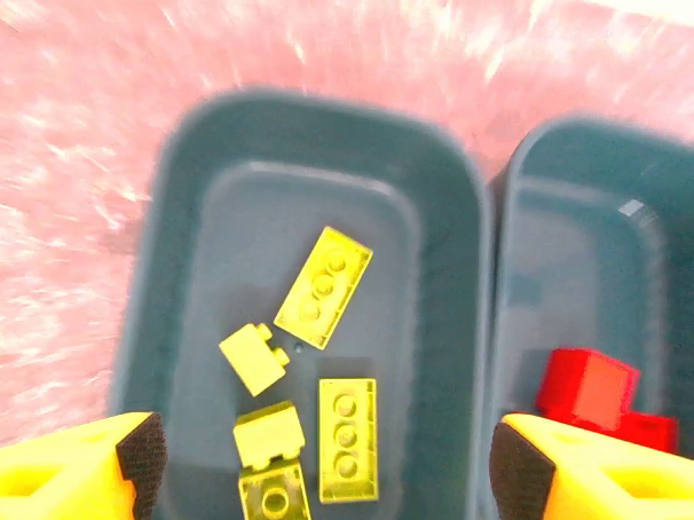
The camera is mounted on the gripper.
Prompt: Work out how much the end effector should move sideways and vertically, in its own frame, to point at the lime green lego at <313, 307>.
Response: left 9 mm / down 59 mm

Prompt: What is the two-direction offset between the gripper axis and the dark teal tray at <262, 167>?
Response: left 40 mm / up 9 mm

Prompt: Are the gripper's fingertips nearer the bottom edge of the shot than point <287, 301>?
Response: yes

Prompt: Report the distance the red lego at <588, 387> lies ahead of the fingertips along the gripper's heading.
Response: 130 mm

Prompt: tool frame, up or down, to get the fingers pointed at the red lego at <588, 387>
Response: down

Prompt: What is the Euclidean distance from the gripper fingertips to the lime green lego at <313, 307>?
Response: 163 mm

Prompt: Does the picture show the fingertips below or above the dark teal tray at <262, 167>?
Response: below

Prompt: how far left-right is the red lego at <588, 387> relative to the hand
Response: right 147 mm

